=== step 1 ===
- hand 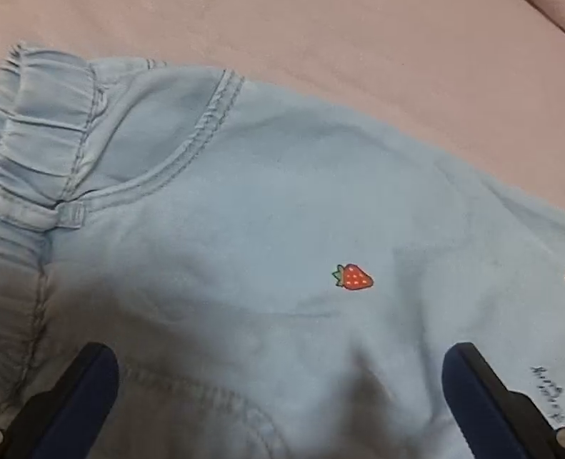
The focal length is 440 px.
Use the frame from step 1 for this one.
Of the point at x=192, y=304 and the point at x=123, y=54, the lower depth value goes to the point at x=192, y=304.
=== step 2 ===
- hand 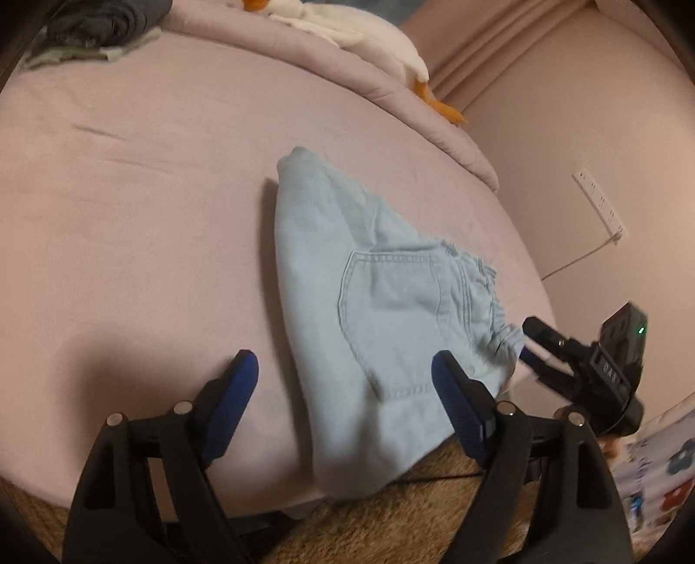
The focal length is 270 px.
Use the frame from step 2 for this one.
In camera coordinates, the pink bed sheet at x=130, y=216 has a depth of 119 mm.
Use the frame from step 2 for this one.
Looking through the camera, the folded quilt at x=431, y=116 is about 641 mm away.
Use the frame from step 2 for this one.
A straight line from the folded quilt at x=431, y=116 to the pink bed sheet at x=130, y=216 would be 783 mm long.
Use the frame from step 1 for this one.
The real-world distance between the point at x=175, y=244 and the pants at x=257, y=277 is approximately 33 mm.
